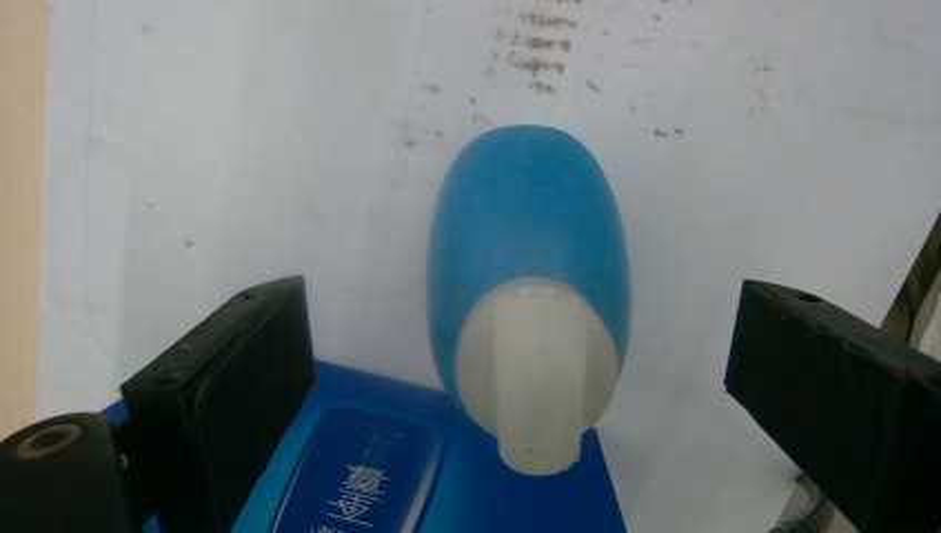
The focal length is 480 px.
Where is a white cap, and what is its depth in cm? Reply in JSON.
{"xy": [538, 369], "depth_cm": 9.0}
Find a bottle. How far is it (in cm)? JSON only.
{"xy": [527, 249], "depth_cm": 10.7}
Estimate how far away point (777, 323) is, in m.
0.082
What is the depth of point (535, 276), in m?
0.103
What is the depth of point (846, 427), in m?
0.069
